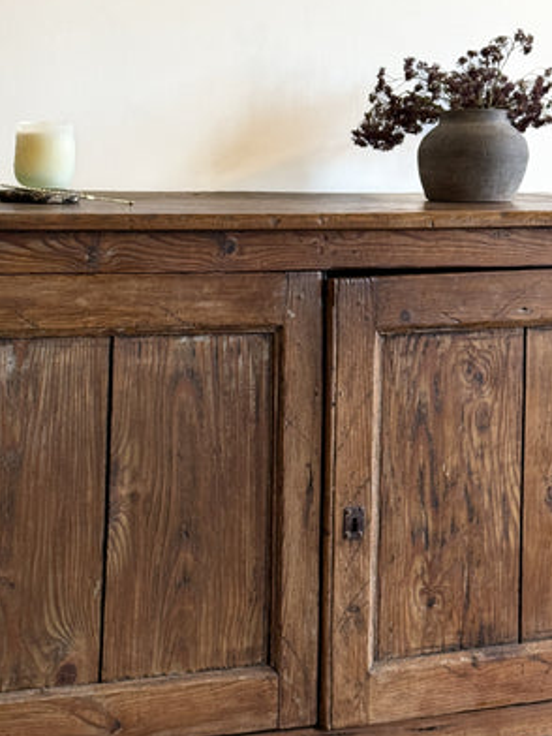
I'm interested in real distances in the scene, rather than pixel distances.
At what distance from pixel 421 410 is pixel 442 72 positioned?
0.74m

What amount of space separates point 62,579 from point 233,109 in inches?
39.0

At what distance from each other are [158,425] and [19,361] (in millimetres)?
219

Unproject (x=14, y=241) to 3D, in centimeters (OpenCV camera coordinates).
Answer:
(-34, -17, 213)

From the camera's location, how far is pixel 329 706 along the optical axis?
7.85 ft

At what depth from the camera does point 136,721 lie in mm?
2301

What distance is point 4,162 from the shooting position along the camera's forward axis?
8.91 ft

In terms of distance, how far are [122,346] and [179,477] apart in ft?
0.68

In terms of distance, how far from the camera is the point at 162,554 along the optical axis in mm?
2301

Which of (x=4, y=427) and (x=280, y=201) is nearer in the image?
(x=4, y=427)

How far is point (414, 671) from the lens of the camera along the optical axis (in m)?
2.44

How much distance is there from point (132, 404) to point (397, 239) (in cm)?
45

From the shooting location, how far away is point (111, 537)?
2.27 metres

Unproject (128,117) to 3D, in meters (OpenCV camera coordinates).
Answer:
(-0.25, -0.43, 2.79)

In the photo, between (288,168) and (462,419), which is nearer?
(462,419)

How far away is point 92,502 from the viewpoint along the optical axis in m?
2.25

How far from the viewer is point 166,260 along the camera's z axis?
222cm

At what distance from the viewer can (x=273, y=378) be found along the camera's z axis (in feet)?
7.61

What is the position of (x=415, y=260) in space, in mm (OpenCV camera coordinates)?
(203, -156, 2358)

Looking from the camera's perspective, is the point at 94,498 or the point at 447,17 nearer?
the point at 94,498

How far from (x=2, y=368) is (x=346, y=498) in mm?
543
